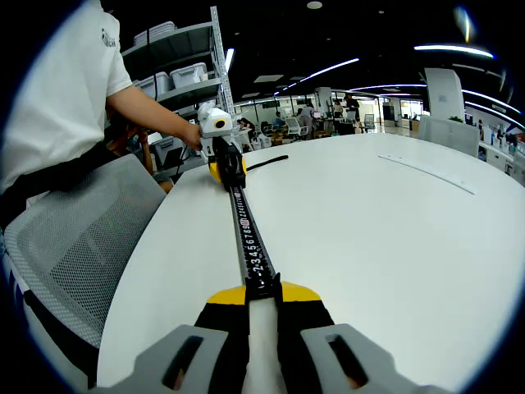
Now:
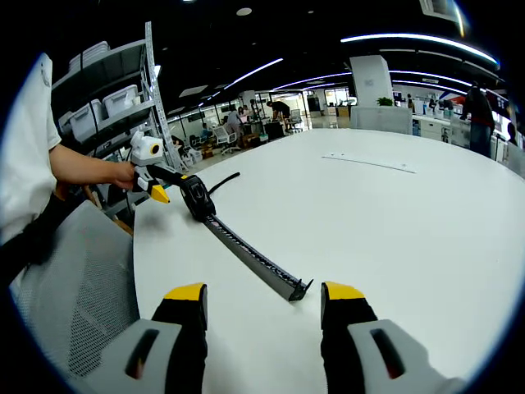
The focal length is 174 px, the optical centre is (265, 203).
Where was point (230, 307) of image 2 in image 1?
[199, 273]
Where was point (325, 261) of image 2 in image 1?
[325, 263]
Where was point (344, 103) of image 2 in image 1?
[418, 117]
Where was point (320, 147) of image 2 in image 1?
[380, 148]
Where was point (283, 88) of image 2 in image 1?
[359, 90]
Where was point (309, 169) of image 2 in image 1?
[360, 165]
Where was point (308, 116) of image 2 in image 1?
[382, 124]
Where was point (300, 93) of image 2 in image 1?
[376, 99]
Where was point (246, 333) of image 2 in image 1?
[193, 304]
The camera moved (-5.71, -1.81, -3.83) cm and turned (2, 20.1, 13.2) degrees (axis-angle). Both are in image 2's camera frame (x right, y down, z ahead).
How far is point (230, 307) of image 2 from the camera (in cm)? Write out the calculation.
Same point in image 1: (199, 273)
Lens distortion: too large to triangulate
Depth by eye ≈ 15.9 cm
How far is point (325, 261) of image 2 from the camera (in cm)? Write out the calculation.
Same point in image 1: (325, 263)
Lens distortion: too large to triangulate
Depth by eye ≈ 18.8 cm
